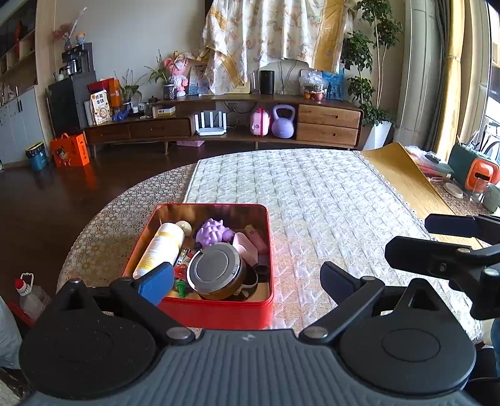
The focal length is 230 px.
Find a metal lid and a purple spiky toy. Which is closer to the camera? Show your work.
Metal lid: at (212, 268), depth ≈ 28.5 cm
Purple spiky toy: at (212, 231), depth ≈ 33.5 cm
Depths: 28.5 < 33.5
Closer to the camera: metal lid
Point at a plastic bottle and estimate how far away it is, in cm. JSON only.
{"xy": [164, 247], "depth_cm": 30.7}
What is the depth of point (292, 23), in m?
1.389
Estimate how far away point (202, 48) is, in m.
1.564
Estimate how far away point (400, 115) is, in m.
1.557
